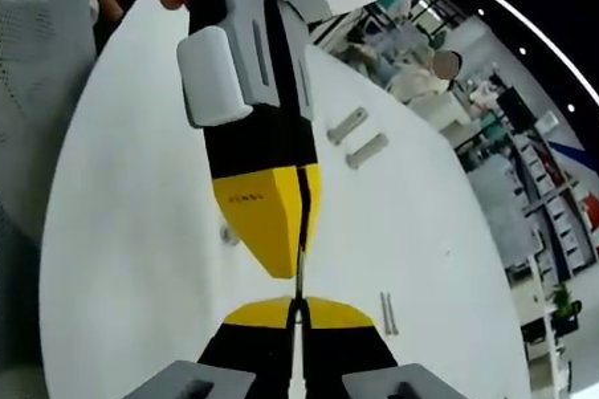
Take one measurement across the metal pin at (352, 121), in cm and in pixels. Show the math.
Actual size: about 6.6 cm
Endpoints: (329, 140), (366, 111)
Size in pixels = sqrt((366 - 329)^2 + (140 - 111)^2) = 47 px
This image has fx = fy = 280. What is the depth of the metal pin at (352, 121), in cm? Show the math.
Distance from the camera = focal length * actual size / size in pixels = 280 * 6.6 / 47 = 39.3 cm
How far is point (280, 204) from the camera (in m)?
0.091
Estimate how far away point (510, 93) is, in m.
2.771
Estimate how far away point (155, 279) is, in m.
0.160
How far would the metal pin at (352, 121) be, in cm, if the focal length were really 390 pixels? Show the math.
Distance from the camera = focal length * actual size / size in pixels = 390 * 6.6 / 47 = 54.8 cm
